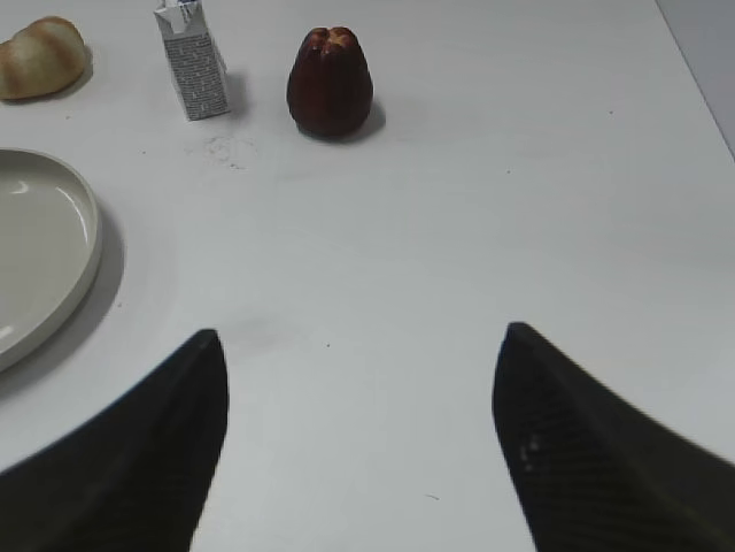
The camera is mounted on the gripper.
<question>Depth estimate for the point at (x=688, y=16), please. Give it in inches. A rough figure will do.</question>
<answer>About 23 inches.</answer>
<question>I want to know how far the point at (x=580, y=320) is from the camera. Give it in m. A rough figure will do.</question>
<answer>0.39 meters, roughly.</answer>
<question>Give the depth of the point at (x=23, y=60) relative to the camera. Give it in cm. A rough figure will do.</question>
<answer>Maybe 54 centimeters.</answer>
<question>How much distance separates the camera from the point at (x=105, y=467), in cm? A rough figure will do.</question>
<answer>The point at (x=105, y=467) sits about 7 centimeters away.</answer>
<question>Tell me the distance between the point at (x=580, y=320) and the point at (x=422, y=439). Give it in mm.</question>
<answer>Roughly 138 millimeters in a straight line.</answer>
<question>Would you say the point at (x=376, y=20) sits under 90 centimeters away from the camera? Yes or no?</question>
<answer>yes</answer>
